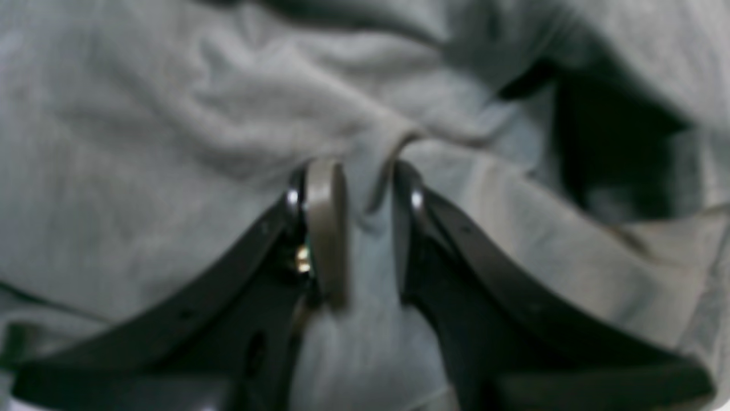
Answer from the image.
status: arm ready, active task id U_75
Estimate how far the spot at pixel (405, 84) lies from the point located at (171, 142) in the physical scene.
0.083 m
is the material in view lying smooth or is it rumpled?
rumpled, with folds
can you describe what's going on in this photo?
it's a blurry close-up of grey fabric that fills most of the view, with folds and a dark shadowed gap near the top right. two dark gripper fingers reach in from the bottom, with their tips close to a fold in the cloth.
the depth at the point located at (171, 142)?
0.104 m
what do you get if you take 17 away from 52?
35
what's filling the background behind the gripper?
it's mostly a spread of soft grey cloth.
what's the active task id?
U_75
